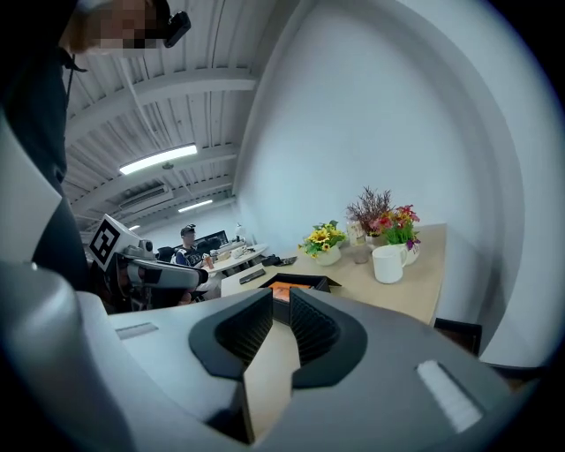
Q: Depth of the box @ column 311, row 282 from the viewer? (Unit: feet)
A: 1.2 ft
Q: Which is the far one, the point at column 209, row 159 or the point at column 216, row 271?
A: the point at column 209, row 159
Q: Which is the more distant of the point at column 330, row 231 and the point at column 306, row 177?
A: the point at column 306, row 177
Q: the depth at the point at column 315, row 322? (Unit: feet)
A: 0.2 ft
